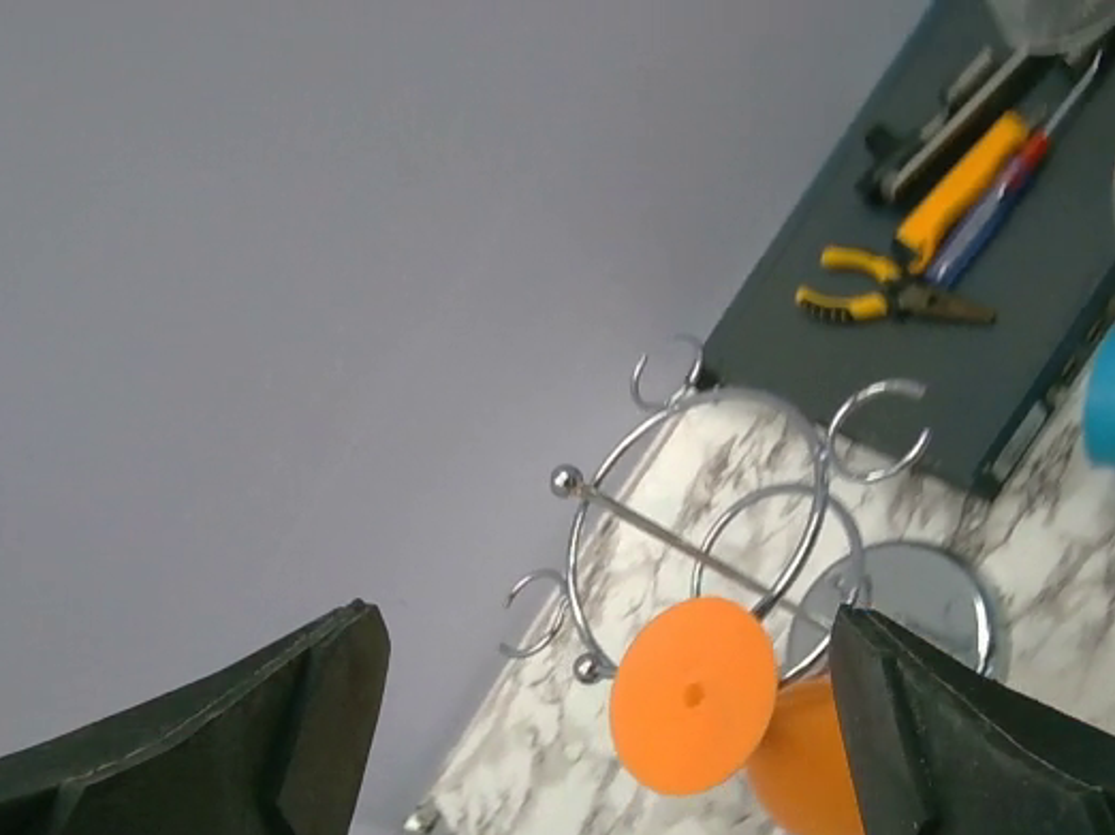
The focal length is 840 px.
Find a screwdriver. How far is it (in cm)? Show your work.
Pixel: (1004, 193)
Opposite edges: (933, 283), (1094, 78)
Apparent size = √((1094 − 933)² + (283 − 78)²) = 261 px
Real size ≈ 17.6 cm
Depth = focal length × real size ÷ apparent size = 840 × 17.6 ÷ 261 = 56.6 cm
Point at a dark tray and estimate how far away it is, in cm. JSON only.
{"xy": [1051, 278], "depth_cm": 53.3}
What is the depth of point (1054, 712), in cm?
9.6
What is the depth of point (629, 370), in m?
0.746
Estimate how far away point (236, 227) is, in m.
0.537
